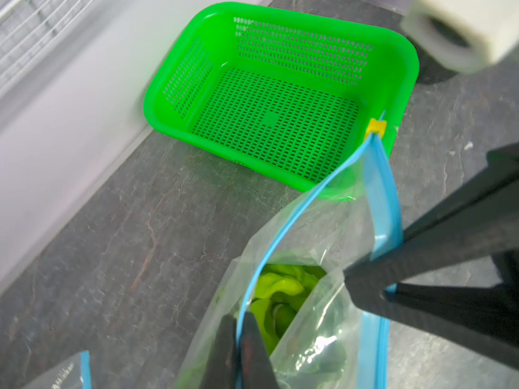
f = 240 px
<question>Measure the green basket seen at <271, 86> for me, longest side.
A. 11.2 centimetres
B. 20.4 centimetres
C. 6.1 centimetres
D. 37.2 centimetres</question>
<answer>D. 37.2 centimetres</answer>
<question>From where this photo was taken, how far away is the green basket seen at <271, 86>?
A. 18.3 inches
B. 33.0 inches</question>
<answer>A. 18.3 inches</answer>
